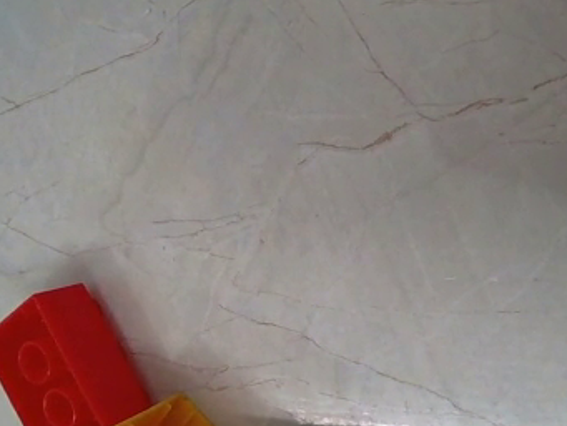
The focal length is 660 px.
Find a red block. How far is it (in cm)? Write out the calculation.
Location: (70, 381)
Opposite edges: (11, 402), (119, 343)
Size in pixels = √((119 - 11)² + (402 - 343)²) = 123 px
Real size ≈ 3.7 cm
Depth = focal length · real size / size in pixels = 660 · 3.7 / 123 = 19.9 cm
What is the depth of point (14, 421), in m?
0.236
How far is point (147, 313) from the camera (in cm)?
20.0
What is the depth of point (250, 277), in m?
0.182
